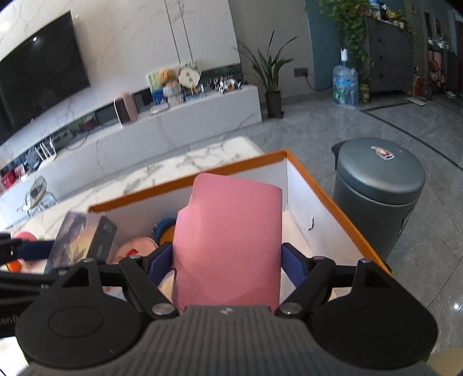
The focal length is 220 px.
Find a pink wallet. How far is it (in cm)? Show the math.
Pixel: (227, 237)
Endpoints: (173, 241), (281, 243)
Apparent size = sqrt((281 - 173)^2 + (243 - 241)^2) = 108 px
Physical size ≈ 6.6 cm
Depth = focal length * physical size / apparent size = 220 * 6.6 / 108 = 13.4 cm
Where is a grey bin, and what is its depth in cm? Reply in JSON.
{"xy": [380, 178], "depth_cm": 37.4}
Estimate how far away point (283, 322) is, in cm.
5.0
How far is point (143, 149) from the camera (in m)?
1.488
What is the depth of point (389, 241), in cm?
44.0
